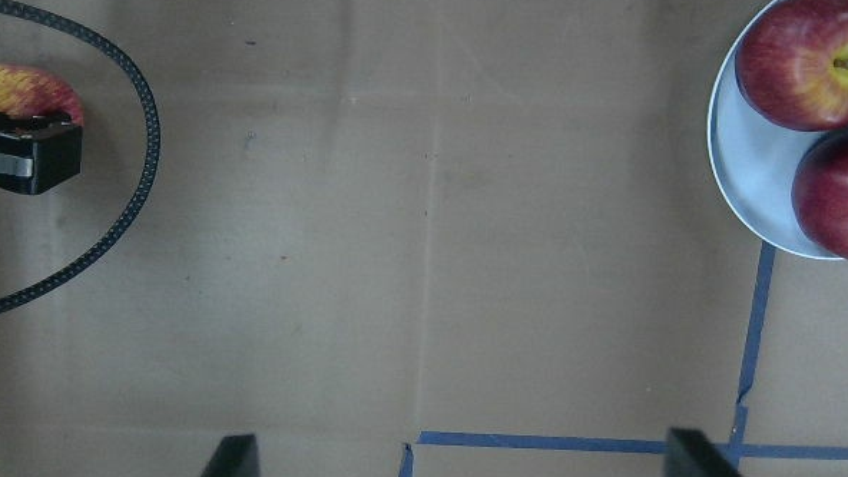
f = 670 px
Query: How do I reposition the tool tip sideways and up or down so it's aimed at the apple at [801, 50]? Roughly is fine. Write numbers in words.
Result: right one hundred ninety-eight millimetres, then up one hundred twenty-two millimetres
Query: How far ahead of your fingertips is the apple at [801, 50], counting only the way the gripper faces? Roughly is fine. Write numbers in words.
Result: two hundred twelve millimetres
